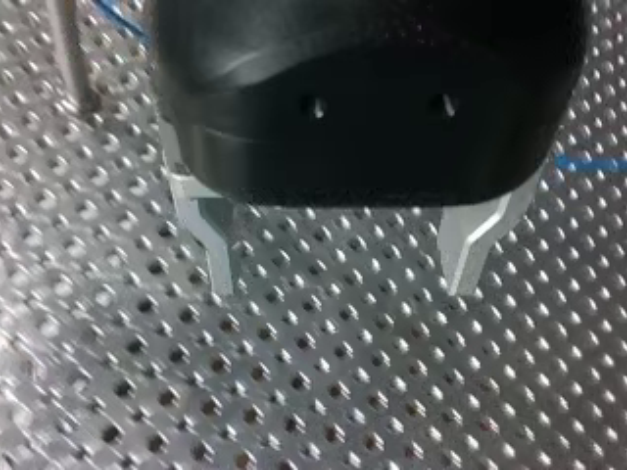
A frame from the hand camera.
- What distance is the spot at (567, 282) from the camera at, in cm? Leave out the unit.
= 34.9
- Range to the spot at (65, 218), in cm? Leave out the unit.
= 29.4
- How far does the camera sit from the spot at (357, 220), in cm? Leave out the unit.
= 33.3
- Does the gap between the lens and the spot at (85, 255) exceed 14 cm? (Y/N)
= Y
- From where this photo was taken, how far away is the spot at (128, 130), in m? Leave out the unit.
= 0.321
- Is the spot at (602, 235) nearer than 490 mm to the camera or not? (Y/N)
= Y
